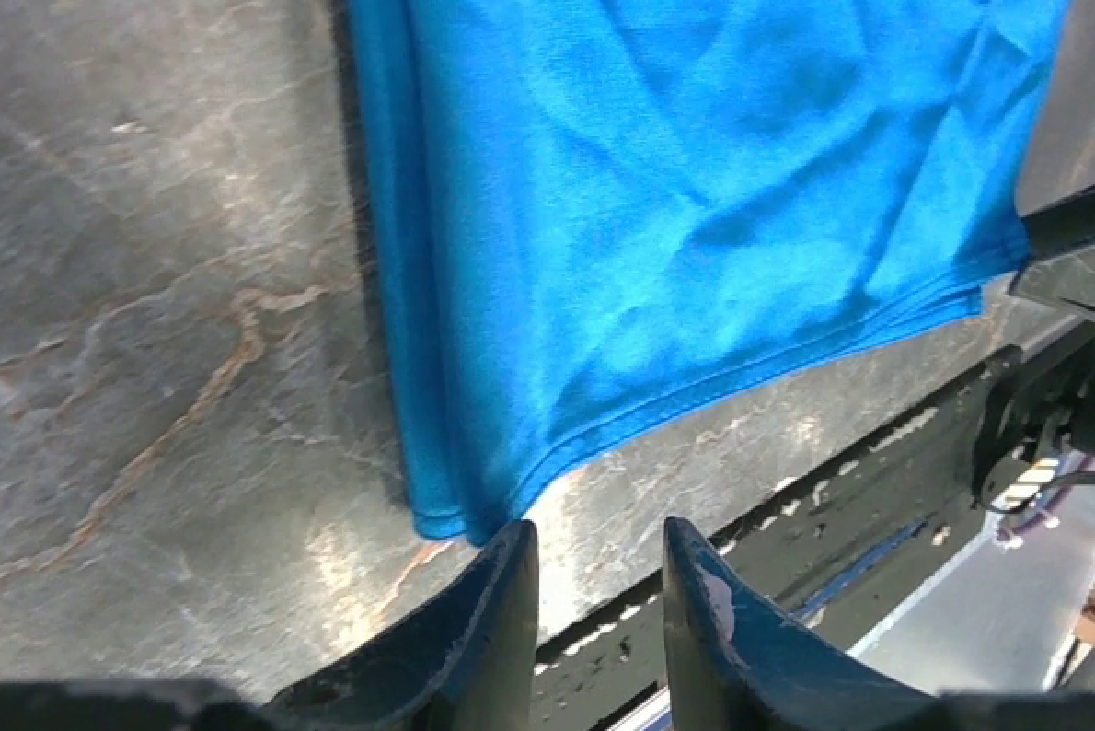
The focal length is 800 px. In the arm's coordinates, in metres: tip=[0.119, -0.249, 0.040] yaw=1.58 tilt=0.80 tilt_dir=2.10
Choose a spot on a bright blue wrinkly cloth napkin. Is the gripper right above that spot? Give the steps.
Bright blue wrinkly cloth napkin: pixel (694, 175)
Spot straight below the gripper: (521, 486)
Error right in the image ≈ 0.052 m
Error up in the image ≈ 0.055 m
Image right, in the arm's axes = (cos(yaw), sin(yaw)) = (cos(1.58), sin(1.58)) = (-0.009, 1.000)
Image up, in the arm's axes = (-sin(yaw), cos(yaw)) = (-1.000, -0.009)
Move = error right × image right + error up × image up = 0.052 × (-0.009, 1.000) + 0.055 × (-1.000, -0.009) = (-0.055, 0.052) m
New position = tip + move = (0.119, -0.249) + (-0.055, 0.052) = (0.064, -0.197) m
Distance to move = √((-0.055)² + 0.052²) = 0.076 m
Lined up (within 0.02 m)? 0.076 ≥ 0.02, so no
